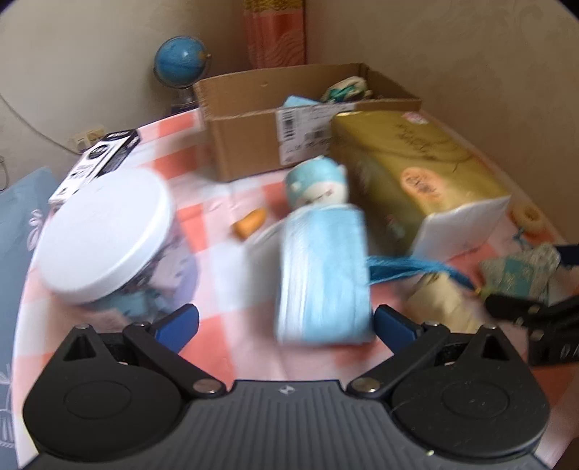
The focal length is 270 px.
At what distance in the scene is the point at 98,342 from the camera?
0.07 m

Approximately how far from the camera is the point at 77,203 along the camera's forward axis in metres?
0.14

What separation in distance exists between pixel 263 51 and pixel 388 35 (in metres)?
0.43

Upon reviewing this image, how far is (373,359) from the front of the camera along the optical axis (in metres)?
0.14

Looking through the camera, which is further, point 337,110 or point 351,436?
point 337,110

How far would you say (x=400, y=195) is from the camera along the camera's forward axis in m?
0.15

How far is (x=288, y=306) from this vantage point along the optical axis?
0.14 m

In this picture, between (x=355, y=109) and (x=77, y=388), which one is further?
(x=355, y=109)

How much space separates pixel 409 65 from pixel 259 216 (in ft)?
1.32

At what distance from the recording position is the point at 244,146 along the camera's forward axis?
222 mm

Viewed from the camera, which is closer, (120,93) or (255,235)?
(255,235)

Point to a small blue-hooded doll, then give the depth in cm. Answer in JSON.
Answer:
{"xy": [317, 184], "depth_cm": 17.9}

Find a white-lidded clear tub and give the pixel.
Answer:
[109,231]

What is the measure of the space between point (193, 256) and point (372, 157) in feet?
0.46

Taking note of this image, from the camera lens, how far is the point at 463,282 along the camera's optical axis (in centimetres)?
16.1

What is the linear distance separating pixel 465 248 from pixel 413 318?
0.260 ft

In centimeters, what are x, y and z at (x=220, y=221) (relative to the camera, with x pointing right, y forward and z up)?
(-5.4, 21.7, 1.8)

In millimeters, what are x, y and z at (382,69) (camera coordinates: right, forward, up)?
(190, 426, 342)

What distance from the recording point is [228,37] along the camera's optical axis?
87.2 centimetres
